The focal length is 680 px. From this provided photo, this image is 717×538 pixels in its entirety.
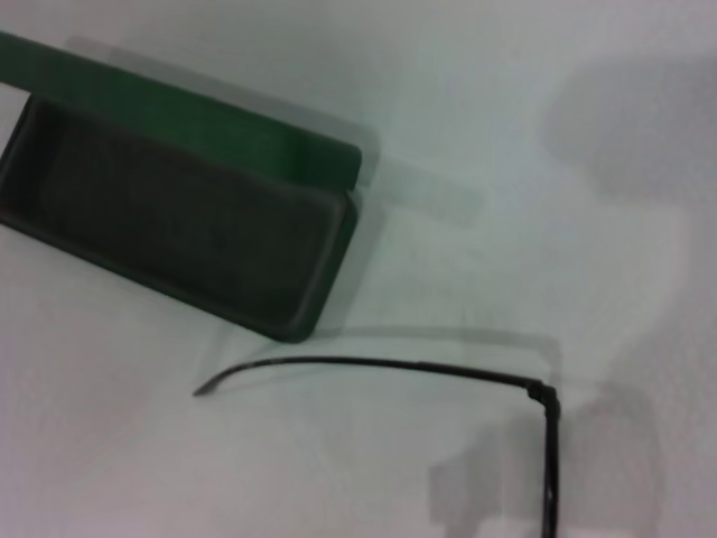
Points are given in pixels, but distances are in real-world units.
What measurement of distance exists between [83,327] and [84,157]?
74mm

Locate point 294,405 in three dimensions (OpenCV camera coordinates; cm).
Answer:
(-2.9, 5.3, 27.1)

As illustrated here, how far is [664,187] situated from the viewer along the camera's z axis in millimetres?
252

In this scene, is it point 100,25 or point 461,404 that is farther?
point 100,25

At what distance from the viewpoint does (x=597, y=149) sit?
0.849ft

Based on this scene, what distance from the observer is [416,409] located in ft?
0.857

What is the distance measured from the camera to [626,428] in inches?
9.56

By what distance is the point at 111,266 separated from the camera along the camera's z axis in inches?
11.31

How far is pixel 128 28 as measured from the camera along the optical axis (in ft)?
1.033

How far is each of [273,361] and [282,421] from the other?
24mm

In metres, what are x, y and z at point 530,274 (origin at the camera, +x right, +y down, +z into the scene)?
(0.062, 0.001, 0.258)

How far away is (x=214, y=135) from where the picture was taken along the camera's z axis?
8.23 inches

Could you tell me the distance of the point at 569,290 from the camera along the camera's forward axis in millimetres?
254

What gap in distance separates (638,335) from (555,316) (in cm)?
2.9

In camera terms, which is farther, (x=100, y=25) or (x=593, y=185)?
(x=100, y=25)

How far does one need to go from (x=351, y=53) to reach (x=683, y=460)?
0.203 m

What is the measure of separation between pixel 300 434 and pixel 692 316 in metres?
0.152

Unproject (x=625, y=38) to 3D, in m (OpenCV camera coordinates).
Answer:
(0.100, -0.089, 0.263)

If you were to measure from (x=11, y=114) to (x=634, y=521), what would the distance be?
320mm

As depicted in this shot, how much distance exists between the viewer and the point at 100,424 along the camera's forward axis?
11.34 inches
